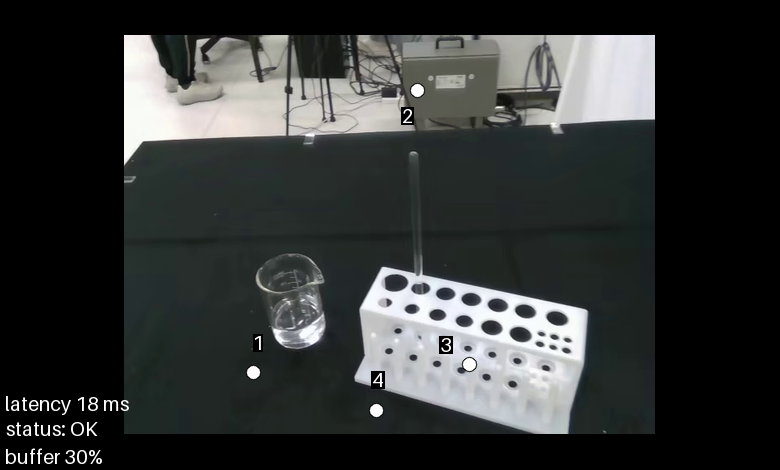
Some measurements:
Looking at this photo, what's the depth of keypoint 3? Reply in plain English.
Keypoint 3 sits 52.4 cm from the camera.
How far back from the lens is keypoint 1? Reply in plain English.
The image puts keypoint 1 at a depth of 59.2 cm.
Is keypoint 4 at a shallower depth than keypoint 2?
Yes
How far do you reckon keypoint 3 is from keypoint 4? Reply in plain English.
Straight-line distance, keypoint 3 to keypoint 4: 11.2 cm.
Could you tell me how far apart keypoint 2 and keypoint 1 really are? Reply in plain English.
Straight-line distance, keypoint 2 to keypoint 1: 207.7 cm.
